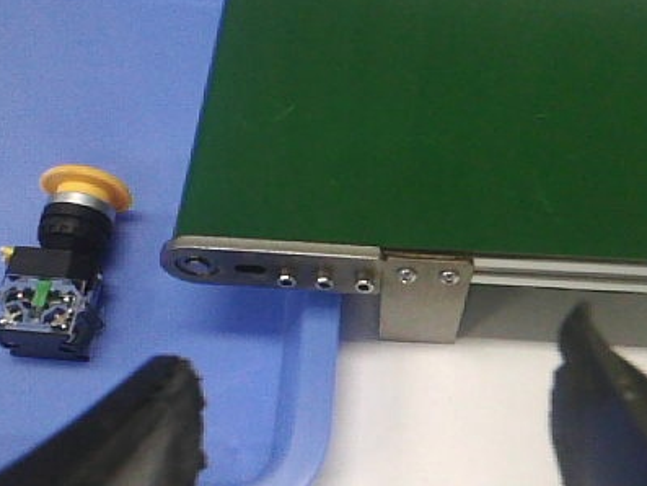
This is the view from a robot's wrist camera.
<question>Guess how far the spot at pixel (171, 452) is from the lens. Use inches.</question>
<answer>The camera is 4.2 in from the spot at pixel (171, 452).</answer>
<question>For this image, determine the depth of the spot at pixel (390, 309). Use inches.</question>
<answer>Its depth is about 12.6 in.</answer>
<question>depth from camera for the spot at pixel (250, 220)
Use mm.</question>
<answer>Somewhere near 297 mm.</answer>
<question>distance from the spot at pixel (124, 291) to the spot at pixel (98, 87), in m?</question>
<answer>Best guess: 0.124 m.</answer>
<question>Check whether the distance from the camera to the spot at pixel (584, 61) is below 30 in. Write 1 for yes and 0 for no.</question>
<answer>1</answer>
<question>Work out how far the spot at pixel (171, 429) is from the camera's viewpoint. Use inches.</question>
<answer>It's 4.2 in away.</answer>
